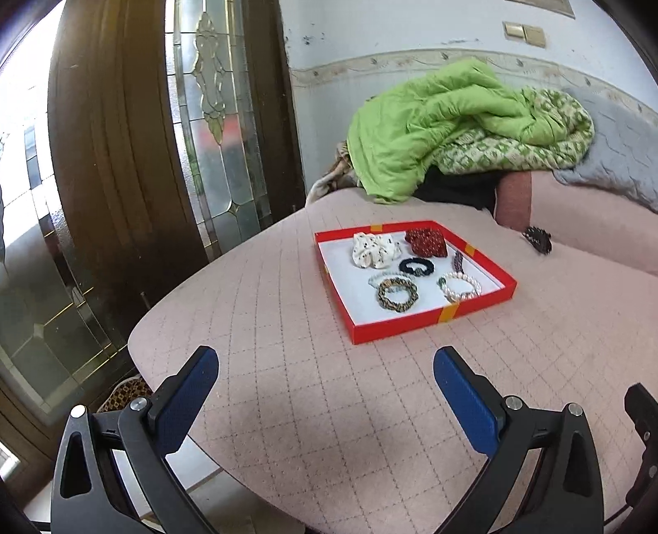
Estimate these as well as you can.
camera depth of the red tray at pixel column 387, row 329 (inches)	10.8
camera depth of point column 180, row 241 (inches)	29.3
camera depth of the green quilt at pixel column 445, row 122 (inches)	24.3
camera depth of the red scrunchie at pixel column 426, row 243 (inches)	16.4
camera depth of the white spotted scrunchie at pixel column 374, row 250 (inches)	15.2
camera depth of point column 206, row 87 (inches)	26.0
